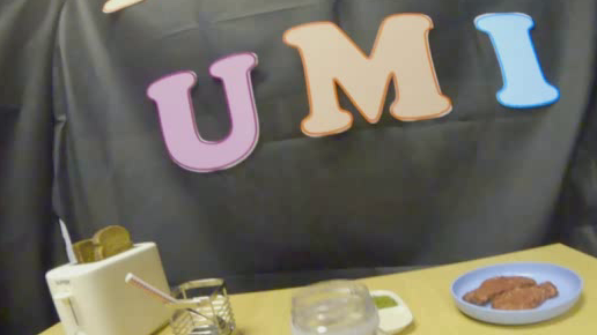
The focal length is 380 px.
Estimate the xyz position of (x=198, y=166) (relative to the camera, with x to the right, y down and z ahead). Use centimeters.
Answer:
(-24.7, -0.9, 91.7)

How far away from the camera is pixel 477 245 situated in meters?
0.755

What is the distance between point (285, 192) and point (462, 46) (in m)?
0.573

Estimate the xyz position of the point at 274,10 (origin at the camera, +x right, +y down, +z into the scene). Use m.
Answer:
(-0.073, -0.455, 0.880)

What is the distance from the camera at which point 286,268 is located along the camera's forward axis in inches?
34.28

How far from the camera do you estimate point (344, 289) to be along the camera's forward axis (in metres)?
0.157

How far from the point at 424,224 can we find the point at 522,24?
63.0cm

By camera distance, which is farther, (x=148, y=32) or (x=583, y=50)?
(x=148, y=32)

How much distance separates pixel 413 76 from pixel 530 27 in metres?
0.353

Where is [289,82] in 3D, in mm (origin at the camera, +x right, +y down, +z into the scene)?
(-25, -229, 869)

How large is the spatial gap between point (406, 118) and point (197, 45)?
1.853 ft

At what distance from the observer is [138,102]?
3.122ft

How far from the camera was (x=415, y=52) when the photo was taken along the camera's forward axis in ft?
2.670

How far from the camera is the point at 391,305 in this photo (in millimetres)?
489

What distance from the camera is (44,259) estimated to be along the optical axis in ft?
2.907

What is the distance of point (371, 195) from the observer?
2.723ft

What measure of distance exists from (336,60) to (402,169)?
0.325m

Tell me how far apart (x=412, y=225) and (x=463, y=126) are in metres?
0.285

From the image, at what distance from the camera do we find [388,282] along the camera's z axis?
64.1cm
